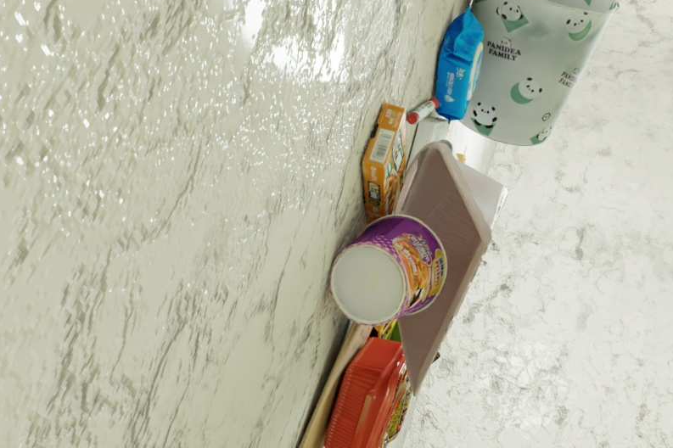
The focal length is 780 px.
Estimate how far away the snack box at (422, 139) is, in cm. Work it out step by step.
Edge pixels: (449, 125), (404, 172)
Physical span ≈ 9.5 cm
Span in the image = sqrt((449 - 404)^2 + (172 - 125)^2) = 65 px
Distance from the camera = focal length * physical span / span in the image = 780 * 9.5 / 65 = 114.0 cm
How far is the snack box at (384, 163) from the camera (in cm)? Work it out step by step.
Edge pixels: (383, 103), (383, 216)
Physical span ≈ 12.3 cm
Span in the image = 216 - 103 = 113 px
Distance from the camera = focal length * physical span / span in the image = 780 * 12.3 / 113 = 84.9 cm
